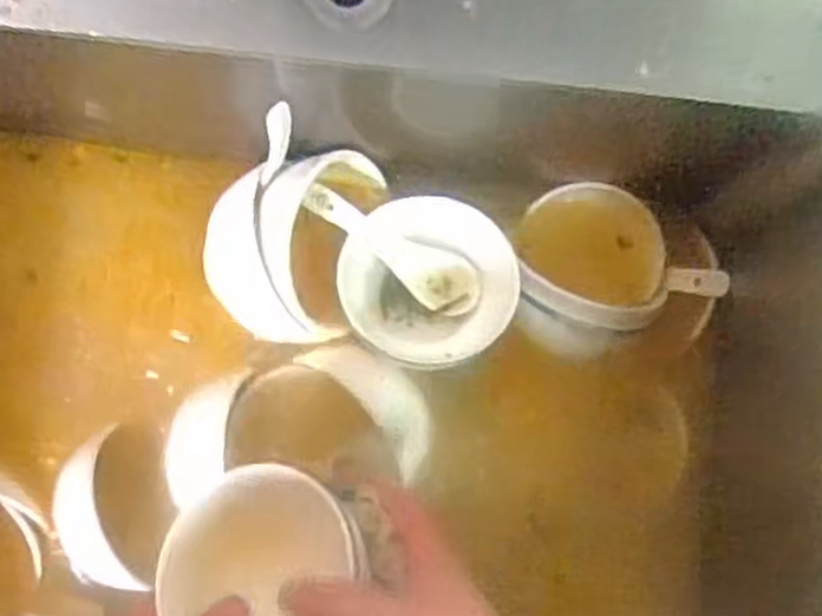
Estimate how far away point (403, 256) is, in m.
0.568
